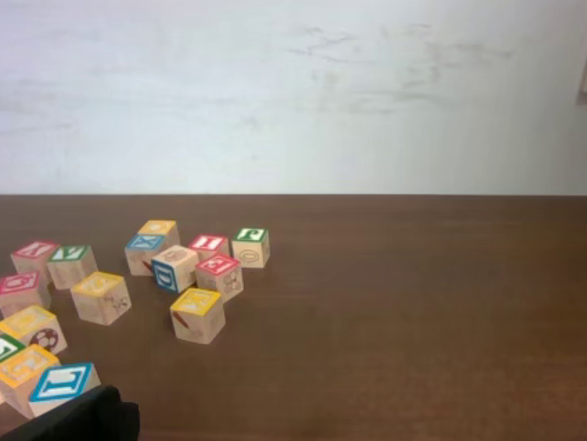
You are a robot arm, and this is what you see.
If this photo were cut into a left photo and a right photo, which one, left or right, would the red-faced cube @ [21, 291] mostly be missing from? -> Right.
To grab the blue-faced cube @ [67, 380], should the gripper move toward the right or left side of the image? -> Left.
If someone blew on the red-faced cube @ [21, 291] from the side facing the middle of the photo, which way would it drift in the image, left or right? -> Left.
